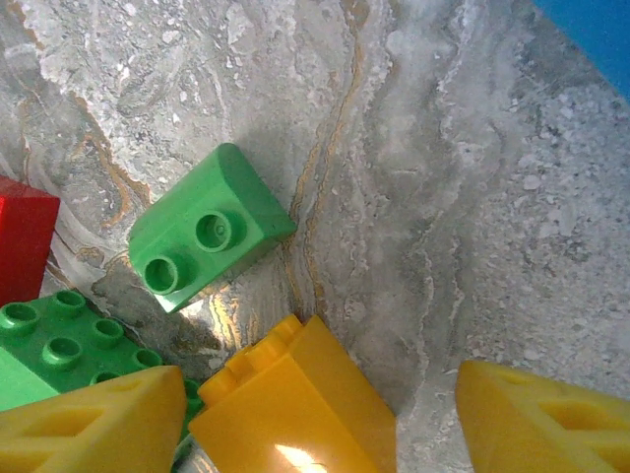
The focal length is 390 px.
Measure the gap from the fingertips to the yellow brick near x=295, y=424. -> 13 mm.
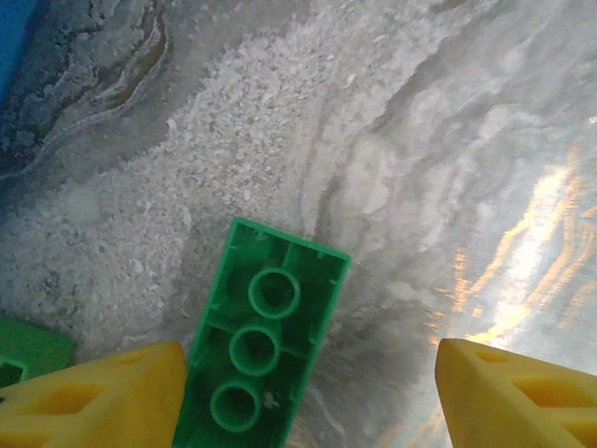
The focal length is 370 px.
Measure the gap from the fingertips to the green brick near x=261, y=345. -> 16 mm.
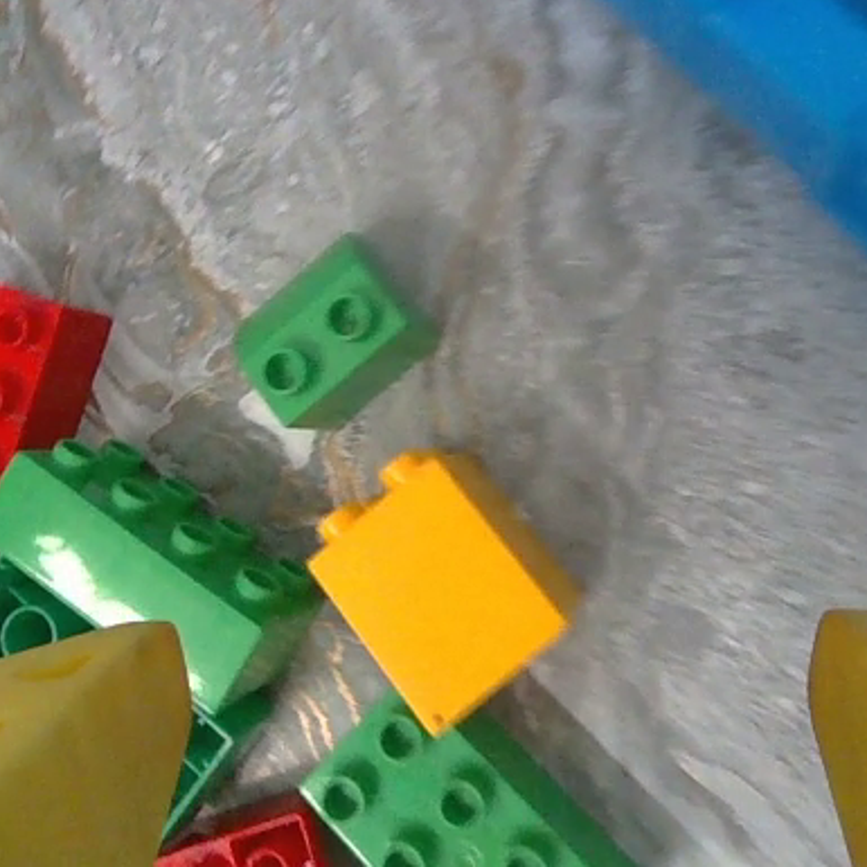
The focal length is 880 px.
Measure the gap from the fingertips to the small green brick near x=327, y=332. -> 86 mm.
